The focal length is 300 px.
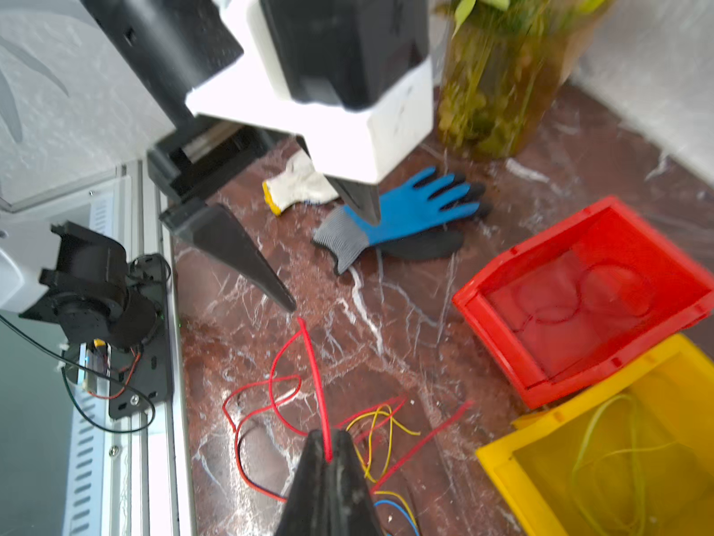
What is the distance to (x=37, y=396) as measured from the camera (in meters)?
0.327

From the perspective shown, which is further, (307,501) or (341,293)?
(341,293)

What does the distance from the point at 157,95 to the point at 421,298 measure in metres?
0.318

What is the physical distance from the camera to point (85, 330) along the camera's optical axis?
270 mm

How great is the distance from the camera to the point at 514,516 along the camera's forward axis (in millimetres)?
279

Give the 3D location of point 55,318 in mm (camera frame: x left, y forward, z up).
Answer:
(275, 247, -43)

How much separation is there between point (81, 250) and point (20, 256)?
0.168 feet

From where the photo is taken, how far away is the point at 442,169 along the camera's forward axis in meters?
0.472

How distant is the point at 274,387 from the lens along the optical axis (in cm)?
33.3

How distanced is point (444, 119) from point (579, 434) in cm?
40.5

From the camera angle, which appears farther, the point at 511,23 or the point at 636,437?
the point at 511,23

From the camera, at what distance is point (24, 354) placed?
351 mm

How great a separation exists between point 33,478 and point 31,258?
246 millimetres

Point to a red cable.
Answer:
[315,371]

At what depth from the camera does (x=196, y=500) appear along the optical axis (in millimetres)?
284

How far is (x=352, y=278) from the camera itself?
1.286ft

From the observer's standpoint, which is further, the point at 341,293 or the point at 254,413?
the point at 341,293

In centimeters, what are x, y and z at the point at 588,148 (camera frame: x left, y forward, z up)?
(-33.5, 47.7, 16.2)
